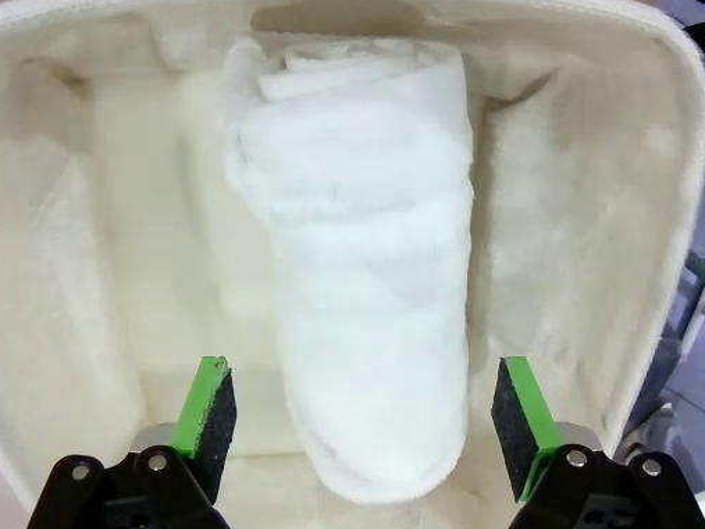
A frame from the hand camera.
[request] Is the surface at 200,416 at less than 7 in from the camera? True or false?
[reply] true
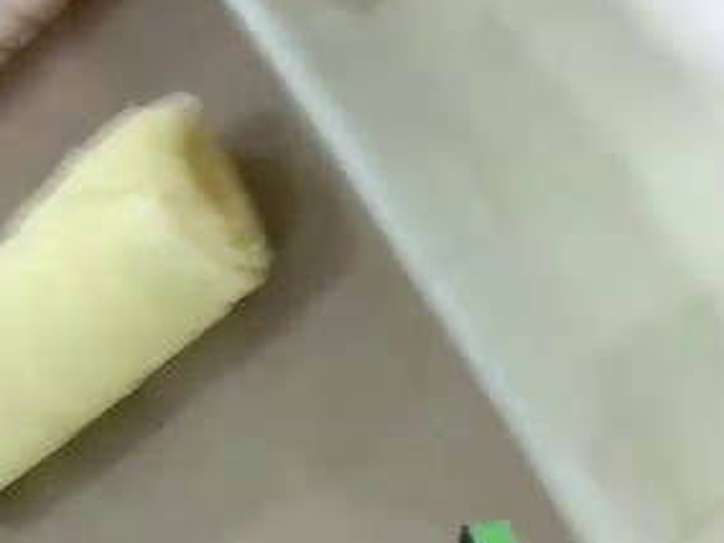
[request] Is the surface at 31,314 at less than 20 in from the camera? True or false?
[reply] true
